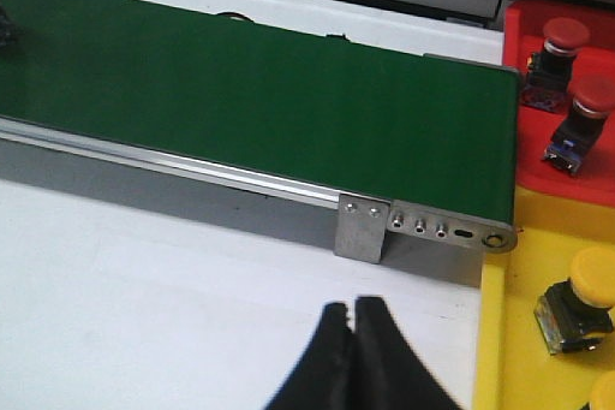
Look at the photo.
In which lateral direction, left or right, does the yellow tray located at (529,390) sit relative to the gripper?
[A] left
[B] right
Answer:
[B]
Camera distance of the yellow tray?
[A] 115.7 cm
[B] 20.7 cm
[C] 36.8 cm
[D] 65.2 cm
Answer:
[C]
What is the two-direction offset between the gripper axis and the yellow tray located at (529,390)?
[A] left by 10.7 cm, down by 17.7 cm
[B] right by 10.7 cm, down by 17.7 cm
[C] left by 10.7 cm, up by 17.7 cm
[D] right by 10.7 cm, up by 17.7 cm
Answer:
[B]
